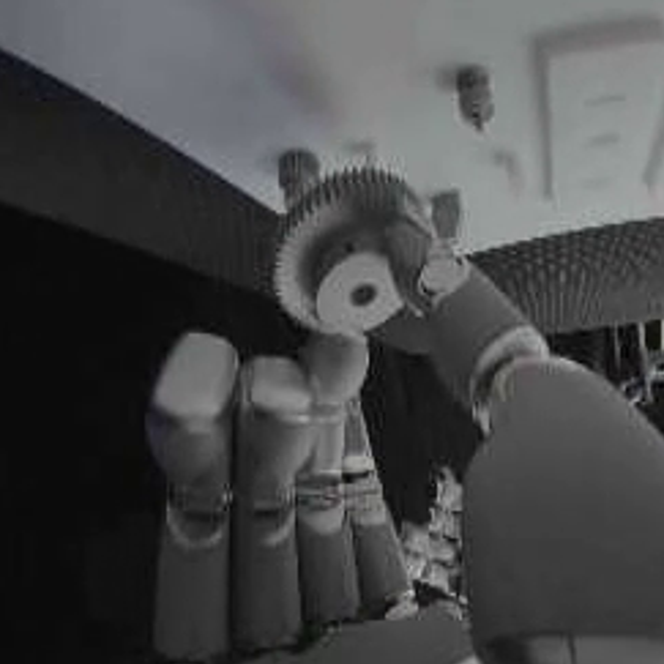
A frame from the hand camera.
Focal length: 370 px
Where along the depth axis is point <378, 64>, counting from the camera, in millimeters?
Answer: 133
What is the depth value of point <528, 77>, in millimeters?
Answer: 128
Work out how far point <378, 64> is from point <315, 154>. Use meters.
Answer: 0.058
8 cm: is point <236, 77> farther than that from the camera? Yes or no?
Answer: Yes
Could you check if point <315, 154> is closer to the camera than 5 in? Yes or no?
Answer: No
